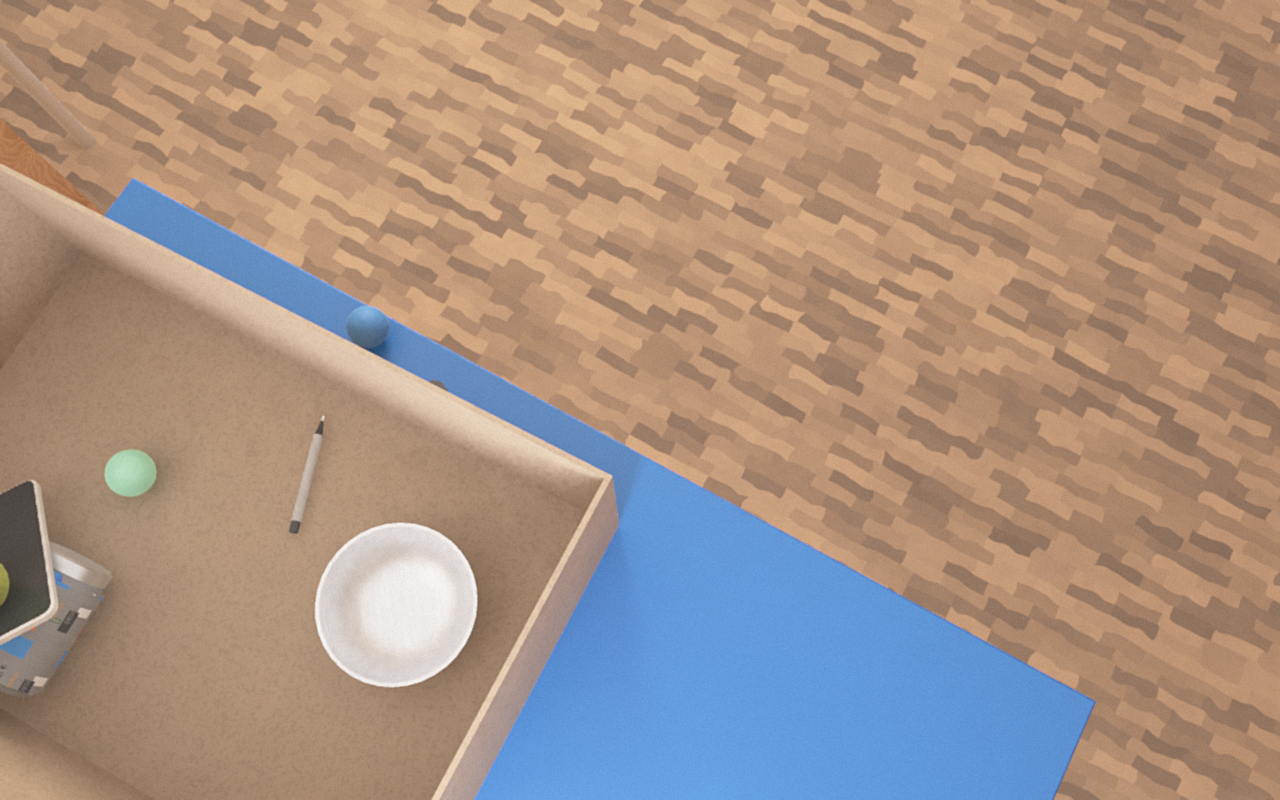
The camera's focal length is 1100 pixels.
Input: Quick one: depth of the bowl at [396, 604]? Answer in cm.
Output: 99.1 cm.
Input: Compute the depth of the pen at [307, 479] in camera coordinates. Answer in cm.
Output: 101.8 cm.
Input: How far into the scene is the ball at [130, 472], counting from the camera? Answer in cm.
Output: 98.8 cm.
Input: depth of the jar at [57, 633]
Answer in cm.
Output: 93.7 cm.
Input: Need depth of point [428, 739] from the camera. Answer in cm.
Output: 96.3 cm.
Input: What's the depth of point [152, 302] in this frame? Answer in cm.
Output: 107.5 cm.
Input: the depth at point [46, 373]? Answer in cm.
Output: 105.5 cm.
